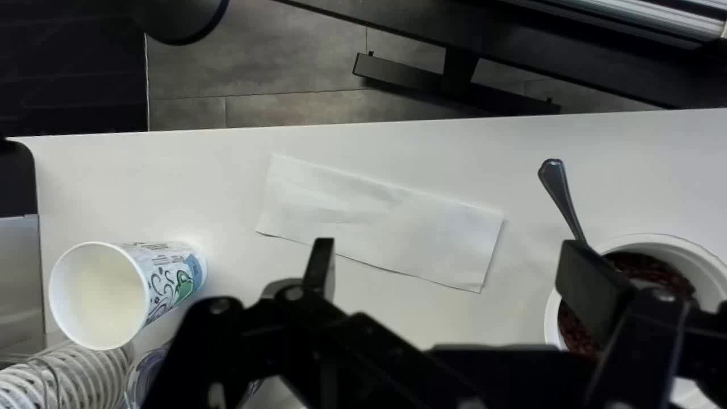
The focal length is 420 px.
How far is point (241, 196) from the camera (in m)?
0.428
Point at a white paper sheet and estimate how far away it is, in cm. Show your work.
Pixel: (387, 223)
Edges: (264, 195), (493, 253)
Apparent size = sqrt((493 - 264)^2 + (253 - 195)^2) = 236 px
Actual size ≈ 23.1 cm
Distance = focal length * actual size / apparent size = 420 * 23.1 / 236 = 41.1 cm
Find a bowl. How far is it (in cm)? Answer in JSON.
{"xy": [701, 272], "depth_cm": 32.4}
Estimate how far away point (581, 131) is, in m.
0.371
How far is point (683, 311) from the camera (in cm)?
10.9
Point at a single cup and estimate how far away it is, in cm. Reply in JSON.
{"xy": [127, 292], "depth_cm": 40.3}
